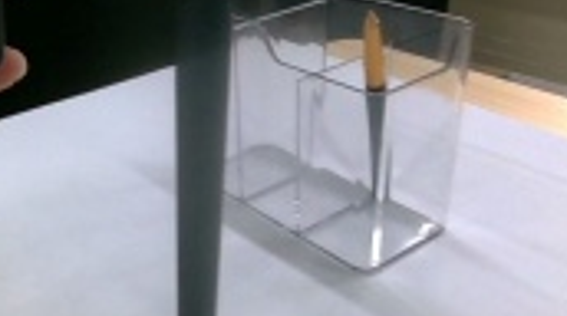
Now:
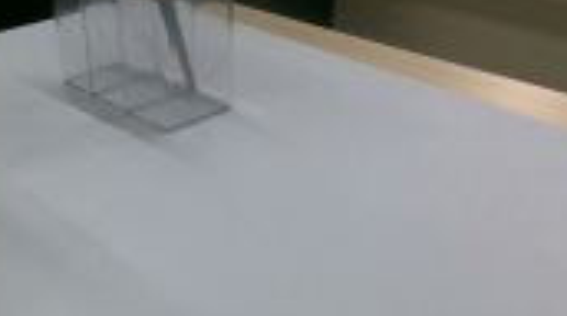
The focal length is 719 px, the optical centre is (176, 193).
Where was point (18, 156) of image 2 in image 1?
[157, 314]
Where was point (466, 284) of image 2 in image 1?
out of view
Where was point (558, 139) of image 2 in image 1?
out of view
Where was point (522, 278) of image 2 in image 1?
out of view
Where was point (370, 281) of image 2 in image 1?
out of view
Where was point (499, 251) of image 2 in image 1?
out of view
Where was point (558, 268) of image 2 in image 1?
out of view
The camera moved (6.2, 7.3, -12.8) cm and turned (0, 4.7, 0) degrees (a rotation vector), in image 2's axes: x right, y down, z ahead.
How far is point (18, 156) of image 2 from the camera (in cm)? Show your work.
Match in image 1: (157, 314)
Lens distortion: small
Without the rotation = (157, 314) rotated by (0, -4.7, 0) degrees = (98, 315)
Shift in y = 315 - 156 = 159 px
Pixels from centre = 315 - 193 = 122 px
Depth = (focal length * move down - pixels from centre * move ahead) / shift = (719 * 7.3 - 122 * (-12.8)) / 159 = (5248.7 - (-1561.6)) / 159 = 6810.3 / 159 = 42.8 cm
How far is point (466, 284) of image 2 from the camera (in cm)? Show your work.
Match in image 1: out of view, so can't triangulate
Estimated depth: about 30.0 cm
